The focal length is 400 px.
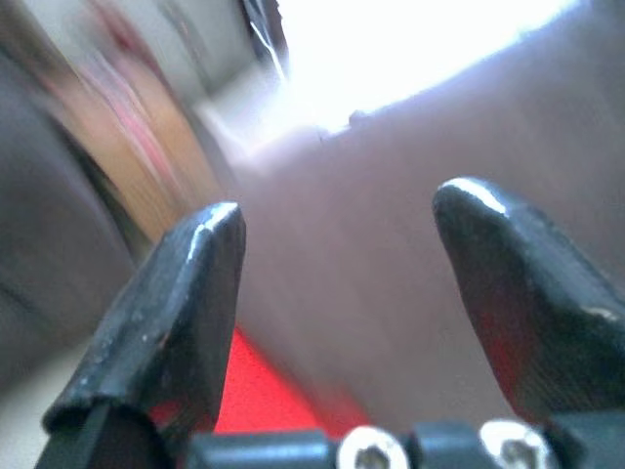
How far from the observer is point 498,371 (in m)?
0.08

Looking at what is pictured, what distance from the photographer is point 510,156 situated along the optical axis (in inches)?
13.74

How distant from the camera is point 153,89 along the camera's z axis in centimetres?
89.6

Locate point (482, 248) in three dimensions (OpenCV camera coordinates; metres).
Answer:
(0.034, 0.004, 0.077)

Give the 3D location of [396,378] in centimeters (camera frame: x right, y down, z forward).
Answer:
(6.2, 10.9, 28.9)

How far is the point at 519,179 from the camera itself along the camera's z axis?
34.3cm

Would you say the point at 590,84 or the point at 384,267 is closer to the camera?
the point at 384,267

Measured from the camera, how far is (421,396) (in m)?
0.30

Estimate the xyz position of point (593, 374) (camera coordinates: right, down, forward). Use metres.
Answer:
(0.040, 0.021, 0.056)

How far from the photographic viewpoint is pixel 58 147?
80.6cm

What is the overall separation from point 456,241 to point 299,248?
214mm

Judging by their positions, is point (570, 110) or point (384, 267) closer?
point (384, 267)

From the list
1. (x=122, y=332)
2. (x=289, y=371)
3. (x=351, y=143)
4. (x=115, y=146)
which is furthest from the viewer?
(x=115, y=146)

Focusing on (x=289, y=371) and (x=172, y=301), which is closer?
(x=172, y=301)

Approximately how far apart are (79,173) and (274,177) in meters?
0.67

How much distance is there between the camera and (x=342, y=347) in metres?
0.28

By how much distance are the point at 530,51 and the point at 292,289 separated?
37.9cm

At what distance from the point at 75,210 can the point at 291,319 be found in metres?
0.71

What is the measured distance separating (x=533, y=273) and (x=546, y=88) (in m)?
0.41

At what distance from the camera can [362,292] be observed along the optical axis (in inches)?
11.39

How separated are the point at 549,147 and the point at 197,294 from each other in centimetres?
39.1

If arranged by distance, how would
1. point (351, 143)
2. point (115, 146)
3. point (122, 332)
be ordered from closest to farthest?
point (122, 332), point (351, 143), point (115, 146)

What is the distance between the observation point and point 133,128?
88.9 cm
